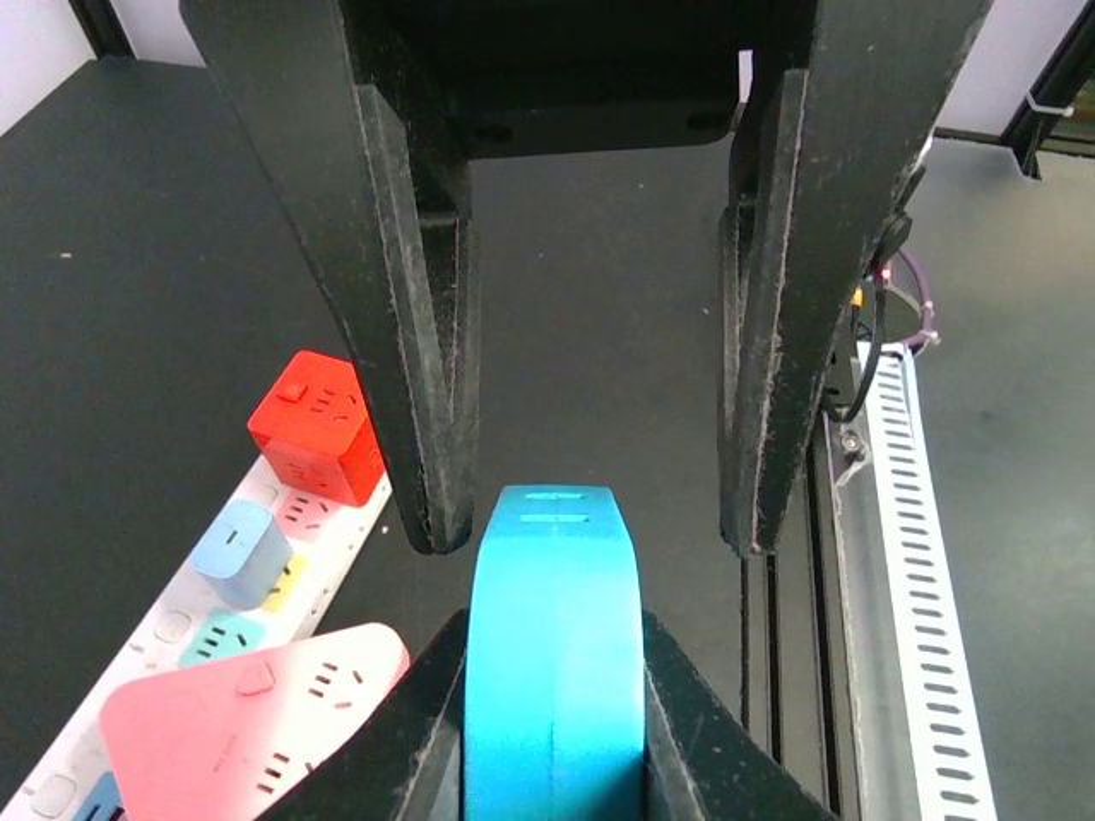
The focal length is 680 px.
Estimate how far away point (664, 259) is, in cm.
58.2
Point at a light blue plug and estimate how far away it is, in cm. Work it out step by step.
Pixel: (242, 555)
Edges: (216, 591), (271, 516)
Size in pixels = √((271 - 216)² + (591 - 516)²) = 93 px
Actual size ≈ 4.4 cm
Distance = focal length × actual size / size in pixels = 680 × 4.4 / 93 = 32.2 cm
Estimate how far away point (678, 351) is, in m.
0.521
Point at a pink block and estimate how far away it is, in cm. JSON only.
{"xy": [211, 739], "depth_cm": 29.4}
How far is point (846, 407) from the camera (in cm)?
48.6
